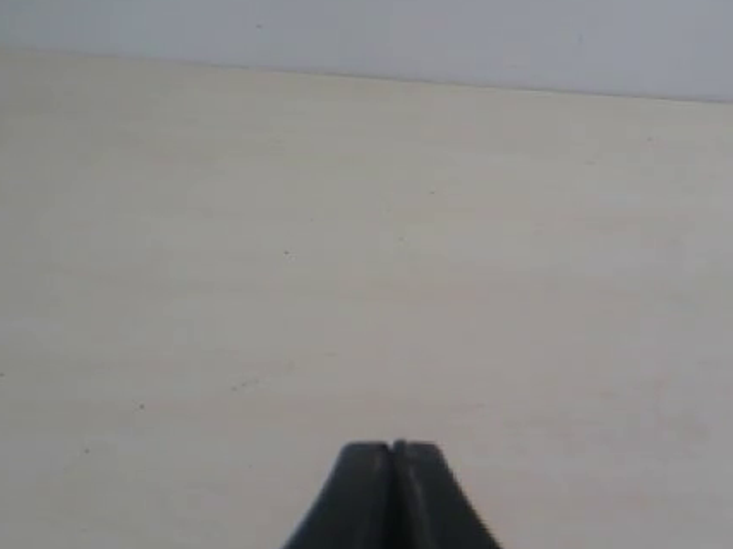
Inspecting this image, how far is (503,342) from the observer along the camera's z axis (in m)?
0.419

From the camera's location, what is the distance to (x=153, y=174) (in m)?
0.518

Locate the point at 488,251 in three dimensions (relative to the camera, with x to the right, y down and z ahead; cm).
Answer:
(7.0, -1.3, 48.3)

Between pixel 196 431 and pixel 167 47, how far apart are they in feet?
1.231

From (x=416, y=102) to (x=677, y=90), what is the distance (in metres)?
0.215

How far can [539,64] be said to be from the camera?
0.656 m

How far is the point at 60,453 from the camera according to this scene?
1.123 ft

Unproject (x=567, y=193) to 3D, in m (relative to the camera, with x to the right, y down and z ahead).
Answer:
(0.130, -0.053, 0.545)

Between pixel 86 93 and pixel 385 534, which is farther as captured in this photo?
pixel 86 93

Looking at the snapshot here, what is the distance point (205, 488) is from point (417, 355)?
0.122 m

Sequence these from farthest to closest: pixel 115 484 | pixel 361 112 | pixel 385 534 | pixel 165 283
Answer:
pixel 361 112 → pixel 165 283 → pixel 115 484 → pixel 385 534

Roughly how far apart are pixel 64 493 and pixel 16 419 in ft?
0.153

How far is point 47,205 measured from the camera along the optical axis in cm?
48.1

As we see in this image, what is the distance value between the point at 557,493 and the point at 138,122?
37.4cm

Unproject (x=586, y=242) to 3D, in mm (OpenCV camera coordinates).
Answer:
(131, -19, 499)

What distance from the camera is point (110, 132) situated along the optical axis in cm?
55.4

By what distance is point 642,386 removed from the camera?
40.1 centimetres

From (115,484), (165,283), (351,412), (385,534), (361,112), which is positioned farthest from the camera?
(361,112)

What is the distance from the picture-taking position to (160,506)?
325 mm

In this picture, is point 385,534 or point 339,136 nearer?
point 385,534

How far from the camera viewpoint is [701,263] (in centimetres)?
49.3

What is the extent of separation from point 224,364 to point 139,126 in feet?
0.785

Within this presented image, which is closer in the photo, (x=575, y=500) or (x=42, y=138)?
(x=575, y=500)
